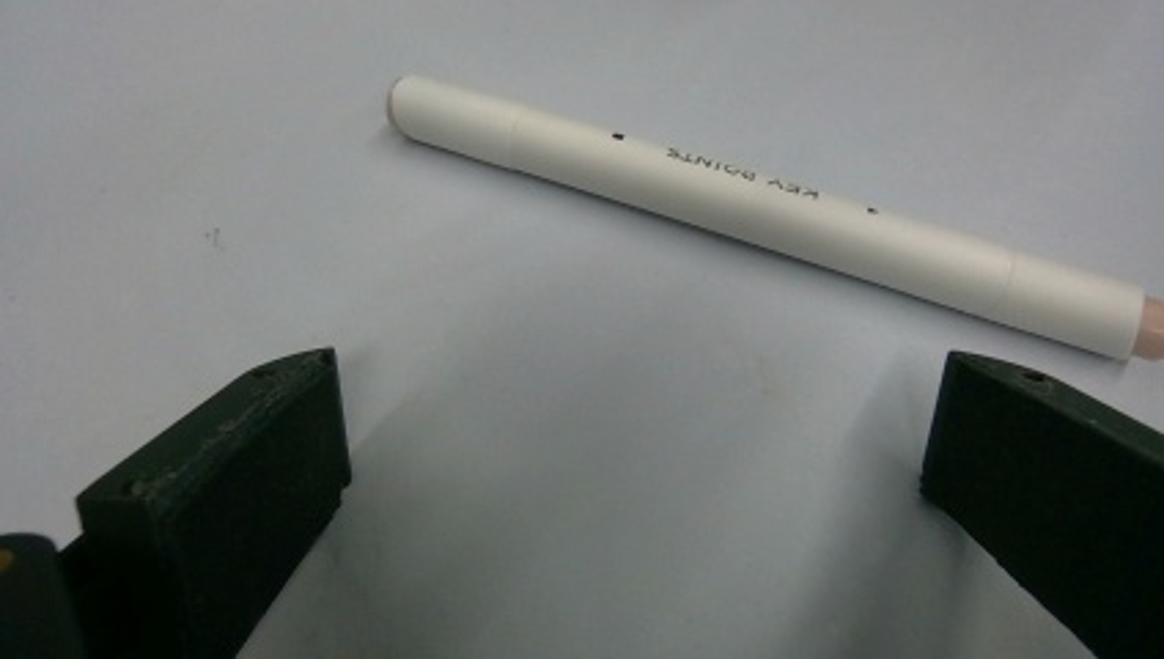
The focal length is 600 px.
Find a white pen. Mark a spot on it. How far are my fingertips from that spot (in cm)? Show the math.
Where the fingertips would meet: pixel (633, 369), depth ≈ 11.4 cm
White pen: pixel (767, 212), depth ≈ 11.0 cm
Ahead = object depth - fingertip depth = 11.0 - 11.4 = -0.4 cm
Right of the fingertips ≈ 2.4 cm
Down from the fingertips ≈ -2.9 cm
Straight-line distance = sqrt(ahead^2 + right^2 + down^2) = sqrt((-0.4)^2 + 2.4^2 + (-2.9)^2) = 3.8 cm
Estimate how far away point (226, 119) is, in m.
0.13
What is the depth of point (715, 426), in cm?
10.3
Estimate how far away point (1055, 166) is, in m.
0.13
